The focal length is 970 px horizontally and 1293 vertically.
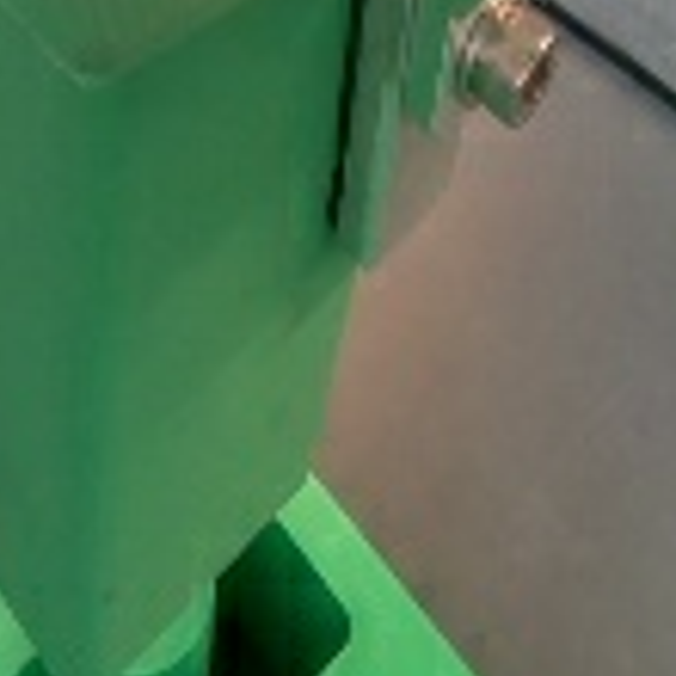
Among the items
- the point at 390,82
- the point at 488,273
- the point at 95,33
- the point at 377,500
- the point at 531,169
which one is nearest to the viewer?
the point at 95,33

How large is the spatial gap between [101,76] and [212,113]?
17 mm

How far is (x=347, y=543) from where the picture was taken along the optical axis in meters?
0.210

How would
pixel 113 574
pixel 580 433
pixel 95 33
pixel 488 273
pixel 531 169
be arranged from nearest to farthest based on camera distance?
pixel 95 33, pixel 113 574, pixel 580 433, pixel 488 273, pixel 531 169

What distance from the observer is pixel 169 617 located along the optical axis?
162 millimetres

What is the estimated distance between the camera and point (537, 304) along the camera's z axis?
321mm

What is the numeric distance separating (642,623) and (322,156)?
0.178m

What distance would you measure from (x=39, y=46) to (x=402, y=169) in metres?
0.056

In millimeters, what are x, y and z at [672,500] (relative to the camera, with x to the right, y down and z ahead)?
(95, 35, 290)

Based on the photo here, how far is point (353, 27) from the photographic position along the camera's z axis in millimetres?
120

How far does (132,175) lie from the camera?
0.327 ft

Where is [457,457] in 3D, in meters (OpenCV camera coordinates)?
(0.034, 0.026, 0.286)

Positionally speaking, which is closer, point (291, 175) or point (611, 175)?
point (291, 175)

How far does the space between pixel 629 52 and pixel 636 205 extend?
0.059 m

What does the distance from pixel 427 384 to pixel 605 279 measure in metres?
0.073

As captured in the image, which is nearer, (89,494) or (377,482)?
(89,494)

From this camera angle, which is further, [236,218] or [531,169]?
[531,169]

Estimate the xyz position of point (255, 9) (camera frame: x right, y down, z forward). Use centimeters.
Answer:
(-0.9, -2.7, 10.3)

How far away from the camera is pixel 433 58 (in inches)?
4.46

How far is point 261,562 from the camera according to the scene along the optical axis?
0.223 m

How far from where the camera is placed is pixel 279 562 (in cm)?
21.6

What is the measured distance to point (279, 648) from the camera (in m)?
0.231

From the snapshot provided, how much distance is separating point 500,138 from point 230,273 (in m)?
0.249
